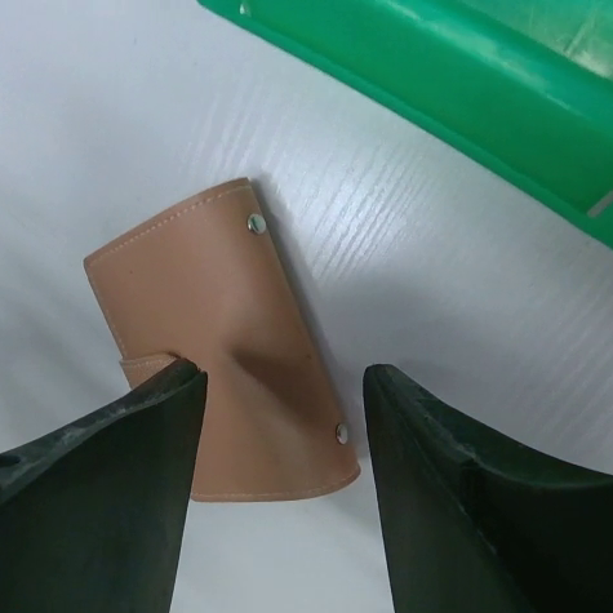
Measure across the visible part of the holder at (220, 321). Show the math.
Physical size ≈ 10.4 cm
Edge pixels: (161, 213), (278, 500)
Size in the image = √((278 − 161)² + (500 − 213)²) = 310 px
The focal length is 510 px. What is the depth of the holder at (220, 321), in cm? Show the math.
Distance = focal length × physical size / size in the image = 510 × 10.4 / 310 = 17.1 cm
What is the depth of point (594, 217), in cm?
9.5
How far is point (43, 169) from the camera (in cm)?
21.2
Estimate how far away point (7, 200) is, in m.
0.230
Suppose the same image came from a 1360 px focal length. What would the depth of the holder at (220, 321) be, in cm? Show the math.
Distance = focal length × physical size / size in the image = 1360 × 10.4 / 310 = 45.6 cm
